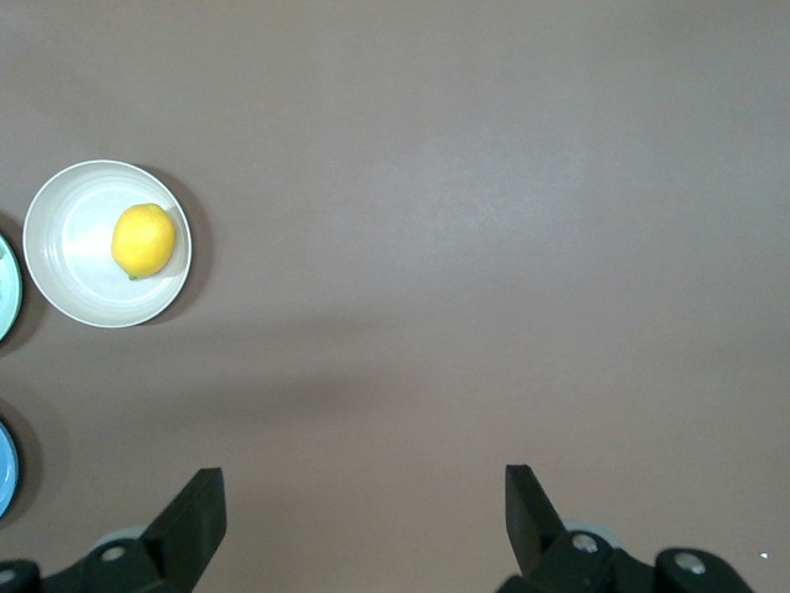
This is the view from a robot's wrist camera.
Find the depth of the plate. 58.1 centimetres.
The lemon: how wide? 7.9 centimetres.
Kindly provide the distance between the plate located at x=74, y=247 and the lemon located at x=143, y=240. 12.6 centimetres.
